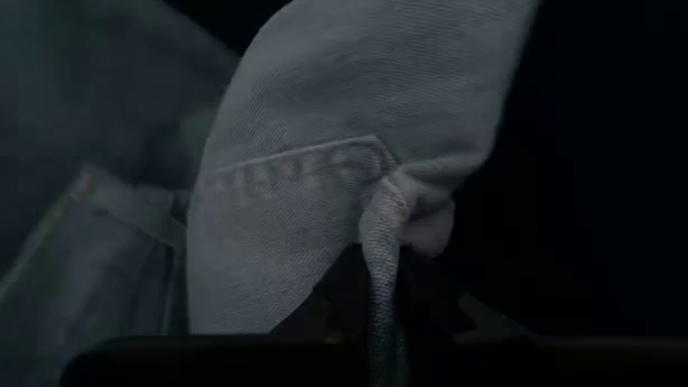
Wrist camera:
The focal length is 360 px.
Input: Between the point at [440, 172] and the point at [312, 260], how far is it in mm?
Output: A string stretched from the point at [312, 260] to the point at [440, 172] would measure 44 millimetres.
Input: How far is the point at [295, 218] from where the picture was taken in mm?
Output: Looking through the camera, the point at [295, 218] is about 106 millimetres away.
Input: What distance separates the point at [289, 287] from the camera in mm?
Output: Measured from the camera, the point at [289, 287] is 106 millimetres away.
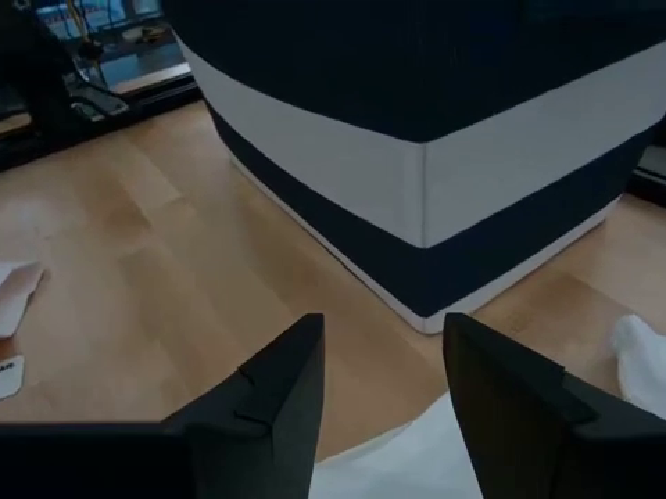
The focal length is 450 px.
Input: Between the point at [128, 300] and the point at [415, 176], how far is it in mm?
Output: A string stretched from the point at [415, 176] to the point at [128, 300] would measure 264 millimetres.
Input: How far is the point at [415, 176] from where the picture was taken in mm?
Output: Looking through the camera, the point at [415, 176] is about 197 millimetres away.
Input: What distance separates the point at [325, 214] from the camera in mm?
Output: Measured from the camera, the point at [325, 214] is 318 millimetres away.
